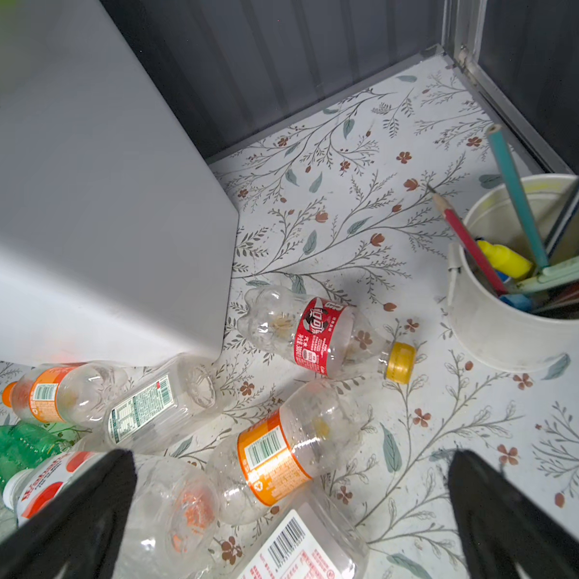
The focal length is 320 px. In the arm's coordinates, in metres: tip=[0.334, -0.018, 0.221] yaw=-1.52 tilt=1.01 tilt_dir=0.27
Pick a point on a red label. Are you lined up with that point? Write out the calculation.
Red label: pixel (323, 312)
Going straight down, the gripper lands at: (371, 472)
Gap right in the picture ≈ -0.020 m
Gap up in the picture ≈ 0.113 m
Picture right, in the arm's axes = (cos(yaw), sin(yaw)) = (cos(-1.52), sin(-1.52)) = (0.051, -0.999)
Picture up, in the arm's axes = (-sin(yaw), cos(yaw)) = (0.999, 0.051)
Move = gap right × picture right + gap up × picture up = -0.020 × (0.051, -0.999) + 0.113 × (0.999, 0.051) = (0.112, 0.026) m
Target = tip + move = (0.334, -0.018) + (0.112, 0.026) = (0.446, 0.008) m
Distance to move = √(0.112² + 0.026²) = 0.115 m
Lined up (within 0.02 m)? 0.115 ≥ 0.02, so no
